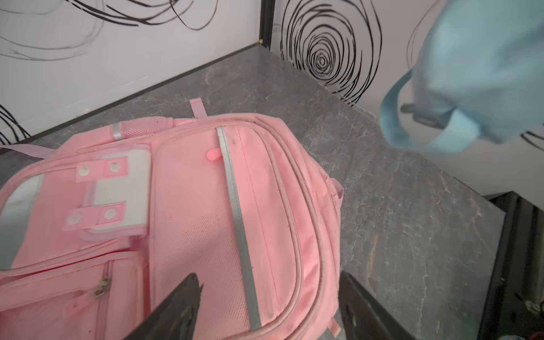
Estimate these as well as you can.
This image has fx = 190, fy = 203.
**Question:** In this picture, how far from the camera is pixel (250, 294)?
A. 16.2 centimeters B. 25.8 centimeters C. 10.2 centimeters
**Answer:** A. 16.2 centimeters

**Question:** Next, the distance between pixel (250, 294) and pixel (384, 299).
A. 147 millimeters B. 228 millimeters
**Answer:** B. 228 millimeters

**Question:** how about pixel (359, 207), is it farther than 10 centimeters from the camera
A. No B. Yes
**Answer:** B. Yes

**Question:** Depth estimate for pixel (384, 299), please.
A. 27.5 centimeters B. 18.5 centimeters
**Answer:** A. 27.5 centimeters

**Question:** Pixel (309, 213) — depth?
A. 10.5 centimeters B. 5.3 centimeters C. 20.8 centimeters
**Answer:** C. 20.8 centimeters

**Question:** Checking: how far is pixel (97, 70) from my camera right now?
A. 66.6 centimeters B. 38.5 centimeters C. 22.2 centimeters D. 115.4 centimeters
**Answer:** B. 38.5 centimeters

